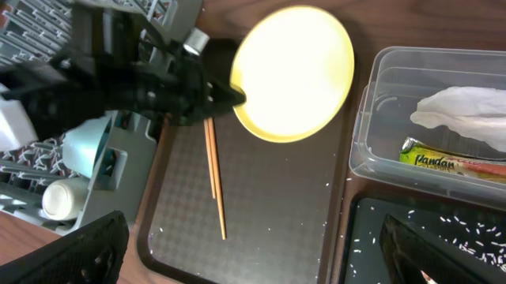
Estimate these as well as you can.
The gap between the jaw tips and the white napkin seen at [466, 109] is about 33.2 cm.
